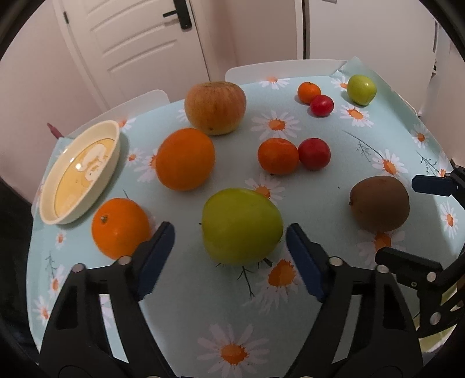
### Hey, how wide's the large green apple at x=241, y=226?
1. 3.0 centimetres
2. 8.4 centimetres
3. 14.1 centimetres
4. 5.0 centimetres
4. 5.0 centimetres

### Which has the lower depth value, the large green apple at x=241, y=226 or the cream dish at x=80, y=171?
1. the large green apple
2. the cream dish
1. the large green apple

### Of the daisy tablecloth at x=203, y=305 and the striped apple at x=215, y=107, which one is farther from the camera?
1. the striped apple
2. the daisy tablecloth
1. the striped apple

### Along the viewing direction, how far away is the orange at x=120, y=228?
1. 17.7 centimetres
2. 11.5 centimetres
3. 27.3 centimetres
2. 11.5 centimetres

